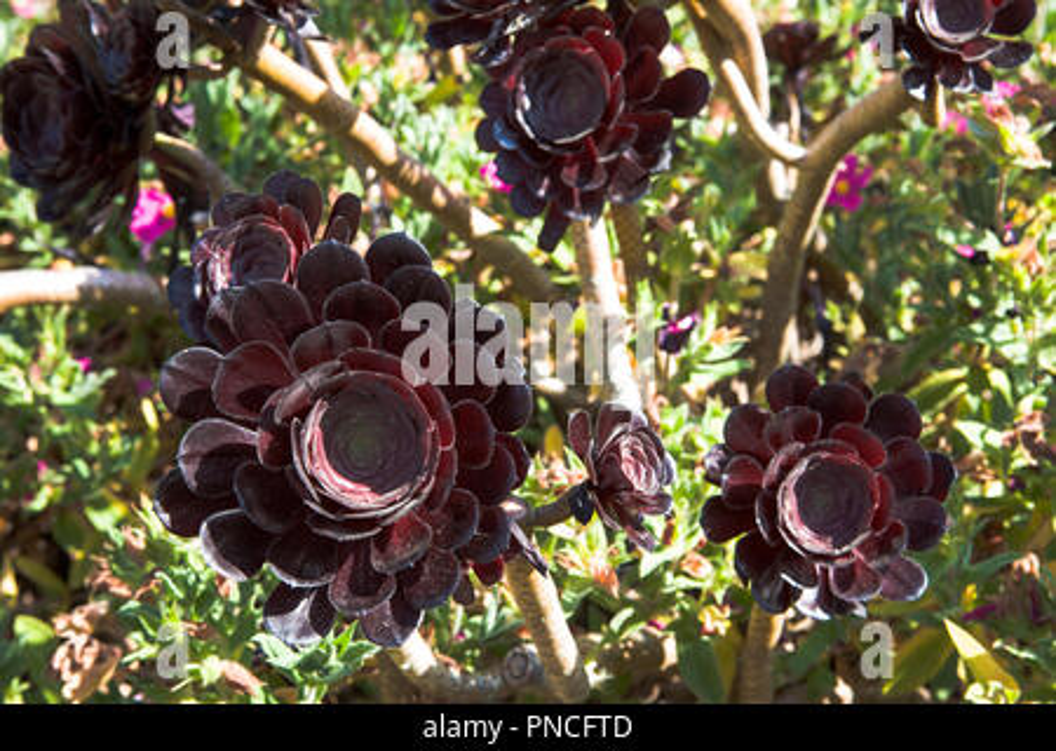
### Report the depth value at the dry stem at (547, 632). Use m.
approx. 0.722 m

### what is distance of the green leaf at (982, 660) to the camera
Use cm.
approx. 78.7 cm

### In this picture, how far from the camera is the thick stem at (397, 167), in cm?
approx. 79.5 cm

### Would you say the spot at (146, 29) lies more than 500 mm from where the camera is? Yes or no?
yes

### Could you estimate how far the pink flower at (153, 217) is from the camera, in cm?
approx. 101.2 cm

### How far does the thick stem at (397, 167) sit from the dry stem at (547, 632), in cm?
approx. 21.7 cm

